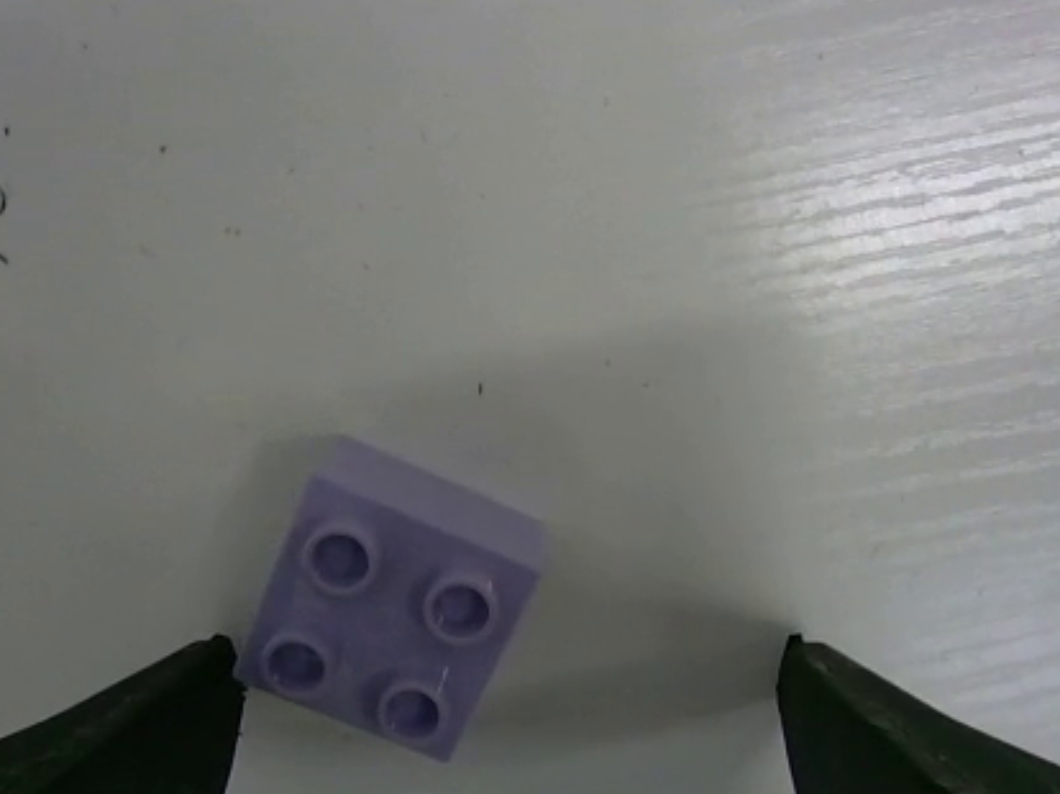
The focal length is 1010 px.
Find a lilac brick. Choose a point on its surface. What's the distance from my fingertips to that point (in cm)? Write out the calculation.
Where the fingertips would meet: at (504, 664), depth ≈ 14.9 cm
Lilac brick: at (393, 598), depth ≈ 12.6 cm
Forward = object depth − fingertip depth = 12.6 − 14.9 = -2.3 cm
Right of the fingertips ≈ -1.3 cm
Down from the fingertips ≈ -1.1 cm
Straight-line distance = √(forward² + right² + down²) = √((-2.3)² + (-1.3)² + (-1.1)²) = 2.9 cm
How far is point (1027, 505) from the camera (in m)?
0.141
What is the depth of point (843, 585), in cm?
14.5
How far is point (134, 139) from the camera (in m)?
0.126
